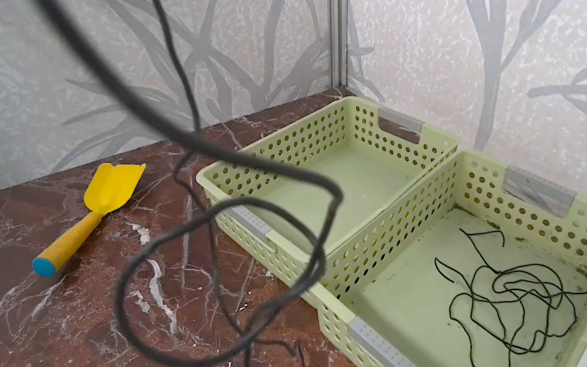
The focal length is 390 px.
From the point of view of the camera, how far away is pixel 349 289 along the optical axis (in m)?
0.422

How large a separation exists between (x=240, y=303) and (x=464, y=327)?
0.788 feet

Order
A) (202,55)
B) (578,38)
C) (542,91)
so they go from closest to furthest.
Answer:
(578,38), (542,91), (202,55)

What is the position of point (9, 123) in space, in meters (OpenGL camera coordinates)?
(-0.437, 0.089, -0.686)

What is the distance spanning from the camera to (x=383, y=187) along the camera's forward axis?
57.8 cm

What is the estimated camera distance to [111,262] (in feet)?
1.710

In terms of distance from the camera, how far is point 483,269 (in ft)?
1.453

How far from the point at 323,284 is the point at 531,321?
224 mm

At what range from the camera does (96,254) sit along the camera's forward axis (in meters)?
0.533

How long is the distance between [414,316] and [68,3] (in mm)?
649

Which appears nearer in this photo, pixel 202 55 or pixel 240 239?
pixel 240 239

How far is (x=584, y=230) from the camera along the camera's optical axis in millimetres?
406

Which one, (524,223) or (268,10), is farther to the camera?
(268,10)

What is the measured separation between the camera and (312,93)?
3.007 feet

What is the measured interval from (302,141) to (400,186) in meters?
0.161

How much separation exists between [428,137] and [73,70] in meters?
0.575

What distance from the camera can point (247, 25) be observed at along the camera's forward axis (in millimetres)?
779

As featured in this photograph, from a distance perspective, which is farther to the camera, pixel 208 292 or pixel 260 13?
pixel 260 13

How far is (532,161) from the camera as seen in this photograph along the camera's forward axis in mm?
542

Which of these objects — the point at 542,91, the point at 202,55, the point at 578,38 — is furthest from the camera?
the point at 202,55

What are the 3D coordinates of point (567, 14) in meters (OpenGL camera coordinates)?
(0.341, 0.196, -0.441)

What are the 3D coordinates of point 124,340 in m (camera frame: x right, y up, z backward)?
(-0.166, -0.148, -0.433)

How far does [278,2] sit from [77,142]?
435mm
